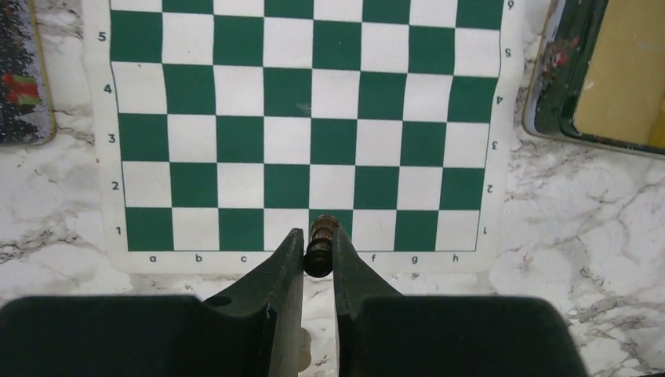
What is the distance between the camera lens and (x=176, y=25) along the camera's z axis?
0.817ft

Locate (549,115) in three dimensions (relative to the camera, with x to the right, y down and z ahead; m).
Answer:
(0.160, -0.058, 0.252)

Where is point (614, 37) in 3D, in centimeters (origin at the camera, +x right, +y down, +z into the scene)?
(22.6, -12.6, 27.3)

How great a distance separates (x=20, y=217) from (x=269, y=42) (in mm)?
241

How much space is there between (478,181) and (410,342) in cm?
28.4

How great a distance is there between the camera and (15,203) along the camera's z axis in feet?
0.869

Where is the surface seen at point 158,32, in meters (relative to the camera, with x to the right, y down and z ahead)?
(-0.131, -0.118, 0.249)

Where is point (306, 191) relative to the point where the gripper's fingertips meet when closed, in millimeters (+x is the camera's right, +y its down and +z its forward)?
(-17, -20, 131)

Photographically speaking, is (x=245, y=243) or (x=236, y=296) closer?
(x=236, y=296)

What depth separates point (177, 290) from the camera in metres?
0.289

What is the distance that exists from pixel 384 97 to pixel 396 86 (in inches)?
0.50

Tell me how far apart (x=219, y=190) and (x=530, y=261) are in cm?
28.2

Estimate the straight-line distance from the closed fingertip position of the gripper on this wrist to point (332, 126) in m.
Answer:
0.142

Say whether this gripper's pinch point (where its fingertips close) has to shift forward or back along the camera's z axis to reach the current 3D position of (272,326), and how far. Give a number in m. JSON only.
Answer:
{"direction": "back", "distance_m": 0.088}

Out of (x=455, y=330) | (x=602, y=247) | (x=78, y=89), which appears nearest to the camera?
(x=455, y=330)

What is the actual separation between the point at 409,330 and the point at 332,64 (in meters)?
0.256

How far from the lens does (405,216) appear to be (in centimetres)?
29.1

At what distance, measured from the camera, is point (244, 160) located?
0.271 metres

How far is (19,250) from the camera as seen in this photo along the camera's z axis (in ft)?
0.893

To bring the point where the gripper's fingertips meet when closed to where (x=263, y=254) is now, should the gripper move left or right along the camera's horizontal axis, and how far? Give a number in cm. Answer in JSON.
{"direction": "left", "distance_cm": 5.3}

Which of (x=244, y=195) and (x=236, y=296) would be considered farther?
(x=244, y=195)

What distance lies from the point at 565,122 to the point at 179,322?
0.276m

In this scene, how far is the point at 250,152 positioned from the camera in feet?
0.888

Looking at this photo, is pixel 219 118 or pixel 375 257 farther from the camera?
pixel 375 257

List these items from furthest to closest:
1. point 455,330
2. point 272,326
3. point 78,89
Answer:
1. point 78,89
2. point 272,326
3. point 455,330

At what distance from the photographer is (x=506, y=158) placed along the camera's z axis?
288mm

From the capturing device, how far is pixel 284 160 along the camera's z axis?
0.898 feet
